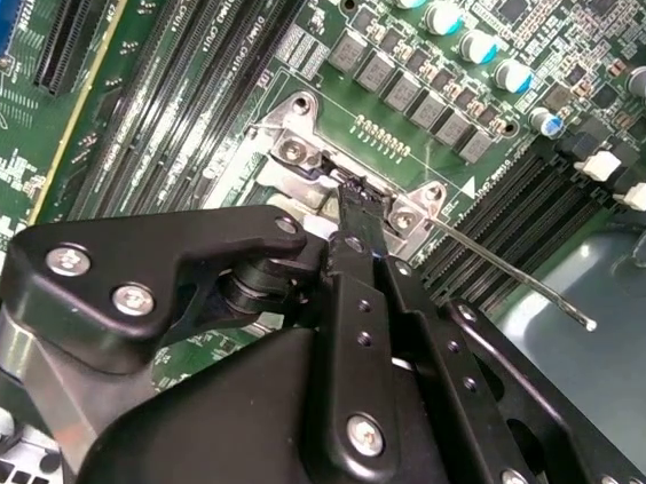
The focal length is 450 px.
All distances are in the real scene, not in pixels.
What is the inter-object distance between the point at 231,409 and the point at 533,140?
0.135 metres

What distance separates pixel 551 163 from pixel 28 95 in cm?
16.6

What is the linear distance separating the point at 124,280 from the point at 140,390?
1.7cm

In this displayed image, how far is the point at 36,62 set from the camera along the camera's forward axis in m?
0.136

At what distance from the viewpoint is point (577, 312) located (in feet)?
0.536

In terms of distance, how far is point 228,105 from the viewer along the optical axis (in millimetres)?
143

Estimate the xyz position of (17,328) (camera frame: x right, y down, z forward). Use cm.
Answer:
(-4.6, 1.3, 6.7)

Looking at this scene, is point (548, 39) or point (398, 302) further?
point (548, 39)

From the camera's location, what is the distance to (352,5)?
13.1 cm

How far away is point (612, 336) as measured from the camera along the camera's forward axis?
154 mm

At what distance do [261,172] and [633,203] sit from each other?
12.1 centimetres

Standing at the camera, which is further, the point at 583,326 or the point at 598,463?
the point at 583,326

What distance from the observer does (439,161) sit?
6.15 inches

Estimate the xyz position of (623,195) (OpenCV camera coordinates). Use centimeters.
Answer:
(10.0, -1.6, 15.0)

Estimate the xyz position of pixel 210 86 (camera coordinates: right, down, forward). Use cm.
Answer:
(-3.5, -4.8, 13.9)

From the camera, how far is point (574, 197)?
0.161m

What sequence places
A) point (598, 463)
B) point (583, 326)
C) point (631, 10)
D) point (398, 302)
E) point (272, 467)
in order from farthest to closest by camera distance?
point (583, 326), point (631, 10), point (398, 302), point (598, 463), point (272, 467)

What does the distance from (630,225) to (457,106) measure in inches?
3.16

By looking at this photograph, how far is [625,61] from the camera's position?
0.141 meters

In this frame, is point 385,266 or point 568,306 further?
point 568,306

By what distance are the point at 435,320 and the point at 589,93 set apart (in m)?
0.100

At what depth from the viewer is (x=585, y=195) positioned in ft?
0.527

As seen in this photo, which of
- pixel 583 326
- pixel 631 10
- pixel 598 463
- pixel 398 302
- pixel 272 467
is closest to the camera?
pixel 272 467
